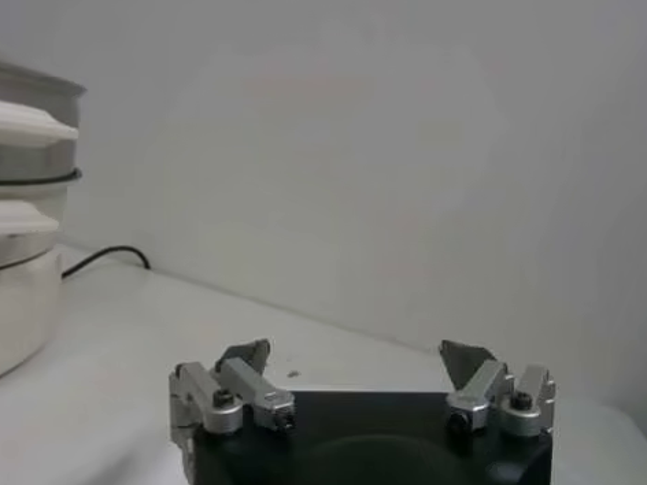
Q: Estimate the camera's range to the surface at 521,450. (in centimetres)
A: Maybe 13.7 cm.
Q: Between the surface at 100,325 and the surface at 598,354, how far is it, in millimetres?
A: That's roughly 535 mm.
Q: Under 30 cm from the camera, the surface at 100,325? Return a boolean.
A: False
